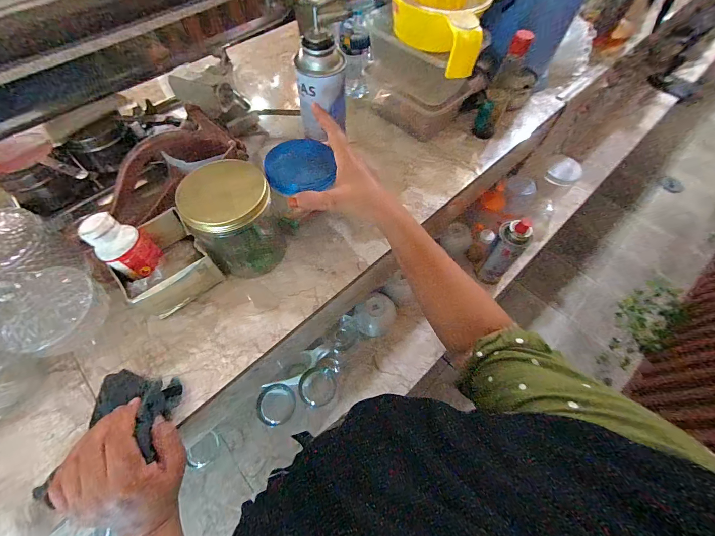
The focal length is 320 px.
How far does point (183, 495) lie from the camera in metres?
0.54

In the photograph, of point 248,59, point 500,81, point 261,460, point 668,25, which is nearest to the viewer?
point 500,81

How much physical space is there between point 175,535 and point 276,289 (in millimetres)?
275

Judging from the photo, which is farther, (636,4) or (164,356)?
(636,4)

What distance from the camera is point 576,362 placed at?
4.972 ft

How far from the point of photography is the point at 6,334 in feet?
1.00

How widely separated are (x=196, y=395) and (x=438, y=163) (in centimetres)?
48.8

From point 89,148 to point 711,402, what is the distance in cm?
145.8

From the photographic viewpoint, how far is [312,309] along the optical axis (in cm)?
40.9

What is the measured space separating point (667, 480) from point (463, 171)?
1.449 ft

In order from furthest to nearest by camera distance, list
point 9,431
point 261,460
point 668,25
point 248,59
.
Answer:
point 668,25 → point 248,59 → point 261,460 → point 9,431

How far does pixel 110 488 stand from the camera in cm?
28.4

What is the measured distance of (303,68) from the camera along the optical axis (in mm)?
392

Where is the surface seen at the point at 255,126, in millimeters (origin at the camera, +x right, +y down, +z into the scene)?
(-178, -249, 554)

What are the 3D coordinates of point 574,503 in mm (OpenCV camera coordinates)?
(185, 200, 269)

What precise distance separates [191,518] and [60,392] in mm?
341

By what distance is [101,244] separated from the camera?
32.8 centimetres

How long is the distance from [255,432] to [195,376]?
11.75 inches

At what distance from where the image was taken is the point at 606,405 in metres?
0.23

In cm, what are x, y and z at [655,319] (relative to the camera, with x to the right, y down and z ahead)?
(141.4, 24.2, 149.8)

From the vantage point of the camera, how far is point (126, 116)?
0.47 meters

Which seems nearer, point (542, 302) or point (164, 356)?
point (164, 356)

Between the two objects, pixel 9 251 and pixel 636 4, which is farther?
pixel 636 4
